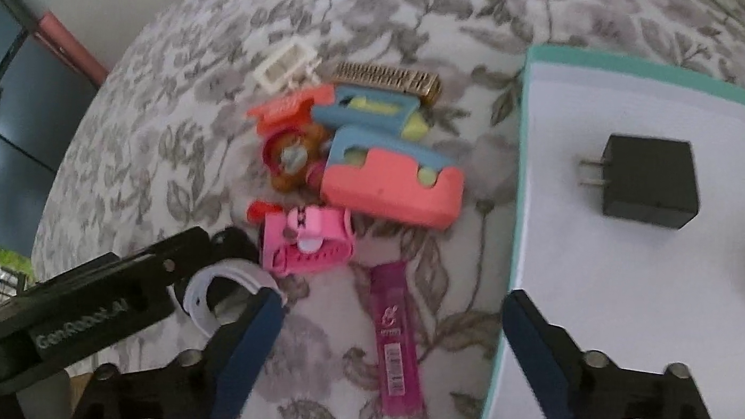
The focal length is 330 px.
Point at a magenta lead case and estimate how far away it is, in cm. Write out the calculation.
Position in the image: (397, 340)
Edges: (375, 341), (414, 337)
Apparent size = sqrt((414 - 375)^2 + (341 - 337)^2) = 39 px
Actual size: about 1.9 cm
Distance = focal length * actual size / apparent size = 330 * 1.9 / 39 = 16.1 cm
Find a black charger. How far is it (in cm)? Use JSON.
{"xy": [647, 177], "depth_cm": 12.2}
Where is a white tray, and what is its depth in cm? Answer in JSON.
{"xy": [650, 252], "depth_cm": 13.2}
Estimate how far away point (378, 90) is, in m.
0.208
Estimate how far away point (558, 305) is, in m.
0.140
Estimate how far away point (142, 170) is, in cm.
29.4
